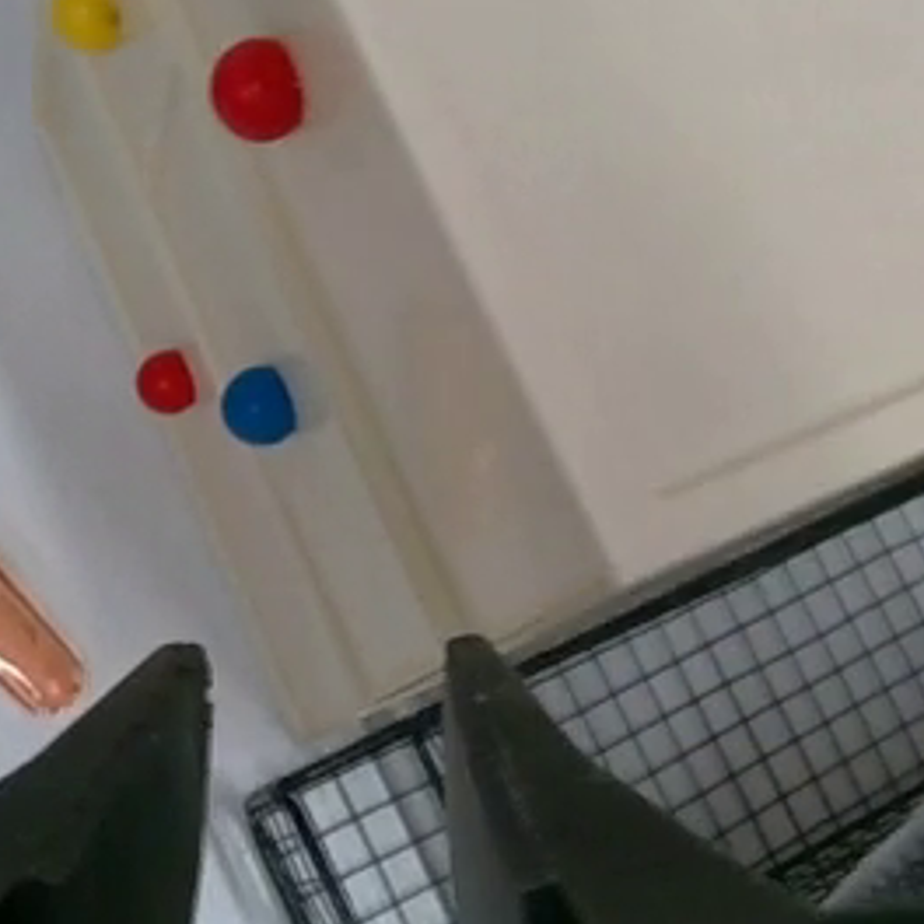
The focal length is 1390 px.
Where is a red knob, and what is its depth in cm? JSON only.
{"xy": [253, 78], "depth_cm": 25.3}
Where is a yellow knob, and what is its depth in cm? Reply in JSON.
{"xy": [82, 12], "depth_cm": 33.9}
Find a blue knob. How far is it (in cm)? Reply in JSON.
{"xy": [253, 404], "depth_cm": 32.2}
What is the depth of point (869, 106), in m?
0.243
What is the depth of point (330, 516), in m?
0.323
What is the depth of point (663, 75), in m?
0.234
